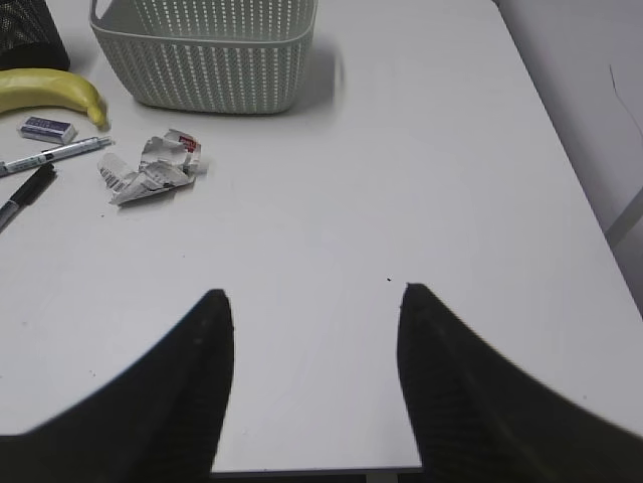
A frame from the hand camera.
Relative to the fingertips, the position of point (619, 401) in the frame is lower.
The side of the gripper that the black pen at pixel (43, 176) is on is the left.
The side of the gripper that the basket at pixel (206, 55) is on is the left.
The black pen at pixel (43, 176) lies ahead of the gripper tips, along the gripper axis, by 32.3 cm.
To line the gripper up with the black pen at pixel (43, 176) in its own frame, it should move 23.7 cm to the left and 7.1 cm down.
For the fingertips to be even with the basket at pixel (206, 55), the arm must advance 36.4 cm.
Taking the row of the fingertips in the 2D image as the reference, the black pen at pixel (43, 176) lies above it.
